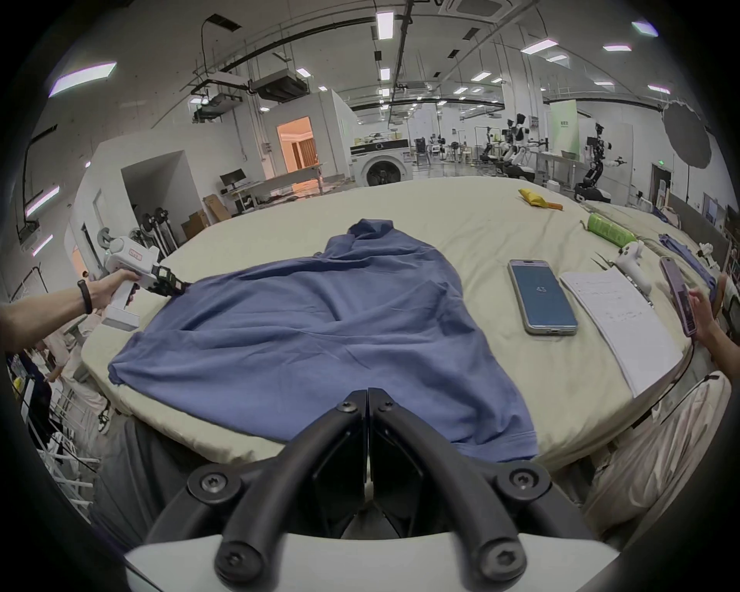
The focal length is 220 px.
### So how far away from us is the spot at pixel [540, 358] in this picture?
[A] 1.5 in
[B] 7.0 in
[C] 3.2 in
[B] 7.0 in

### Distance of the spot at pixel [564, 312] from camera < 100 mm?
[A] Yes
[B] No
[B] No

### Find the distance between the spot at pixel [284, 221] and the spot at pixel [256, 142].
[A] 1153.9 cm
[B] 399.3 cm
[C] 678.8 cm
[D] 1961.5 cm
[C] 678.8 cm

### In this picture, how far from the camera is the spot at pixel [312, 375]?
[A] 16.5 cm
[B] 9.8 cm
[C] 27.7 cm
[A] 16.5 cm

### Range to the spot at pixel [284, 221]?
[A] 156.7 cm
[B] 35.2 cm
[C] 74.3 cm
[C] 74.3 cm

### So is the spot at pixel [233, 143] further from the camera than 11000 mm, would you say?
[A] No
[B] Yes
[A] No

